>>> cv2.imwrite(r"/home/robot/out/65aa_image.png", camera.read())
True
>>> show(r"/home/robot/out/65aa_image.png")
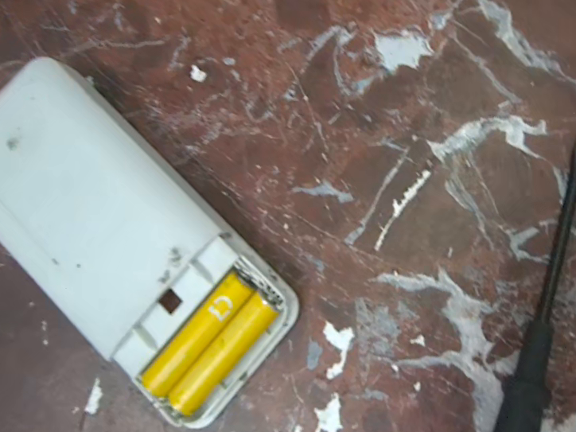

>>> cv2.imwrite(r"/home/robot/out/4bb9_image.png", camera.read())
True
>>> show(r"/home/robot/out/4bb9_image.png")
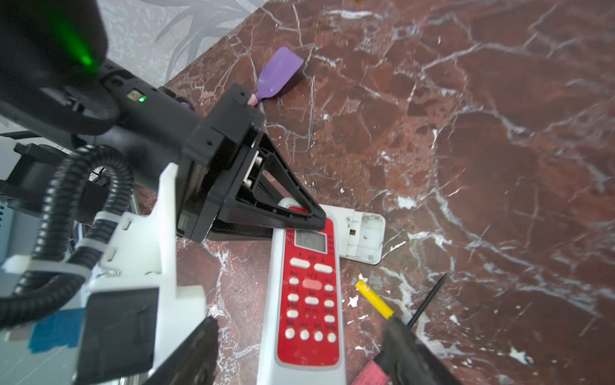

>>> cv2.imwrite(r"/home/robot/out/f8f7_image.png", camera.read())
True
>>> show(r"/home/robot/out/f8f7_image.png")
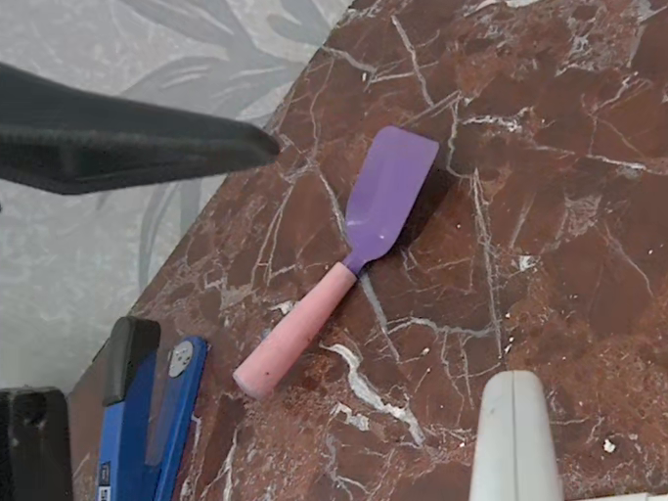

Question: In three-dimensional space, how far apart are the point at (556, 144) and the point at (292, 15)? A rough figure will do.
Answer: roughly 17 inches

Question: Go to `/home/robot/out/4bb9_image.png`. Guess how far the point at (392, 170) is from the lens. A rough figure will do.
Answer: The point at (392, 170) sits about 12 inches away.

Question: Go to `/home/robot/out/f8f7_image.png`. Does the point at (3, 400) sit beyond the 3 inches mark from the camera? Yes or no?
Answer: Yes.

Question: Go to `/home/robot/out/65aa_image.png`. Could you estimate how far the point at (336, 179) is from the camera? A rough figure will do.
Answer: Depth: 8 inches.

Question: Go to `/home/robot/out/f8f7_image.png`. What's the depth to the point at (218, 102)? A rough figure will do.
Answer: The depth is 30 inches.

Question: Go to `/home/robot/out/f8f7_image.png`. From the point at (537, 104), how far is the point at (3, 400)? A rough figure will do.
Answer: I get 14 inches.

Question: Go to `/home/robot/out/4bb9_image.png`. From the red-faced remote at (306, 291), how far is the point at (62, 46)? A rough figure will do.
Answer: Just about 7 inches.

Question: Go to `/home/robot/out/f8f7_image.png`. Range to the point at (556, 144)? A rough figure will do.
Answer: I'd estimate 16 inches.

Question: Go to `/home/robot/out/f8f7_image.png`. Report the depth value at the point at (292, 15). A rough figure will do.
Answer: Close to 30 inches.

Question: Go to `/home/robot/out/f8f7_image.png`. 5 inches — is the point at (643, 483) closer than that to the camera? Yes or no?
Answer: No.

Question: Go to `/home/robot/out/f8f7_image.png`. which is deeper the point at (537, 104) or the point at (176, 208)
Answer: The point at (176, 208), by depth.

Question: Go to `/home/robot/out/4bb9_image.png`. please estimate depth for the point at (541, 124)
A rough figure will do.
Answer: I'd say 11 inches.

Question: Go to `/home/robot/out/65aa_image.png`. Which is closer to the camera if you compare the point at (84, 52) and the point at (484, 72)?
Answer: Looks like the point at (484, 72).

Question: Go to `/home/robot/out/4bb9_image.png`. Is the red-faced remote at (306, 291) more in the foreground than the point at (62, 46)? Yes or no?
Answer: No.

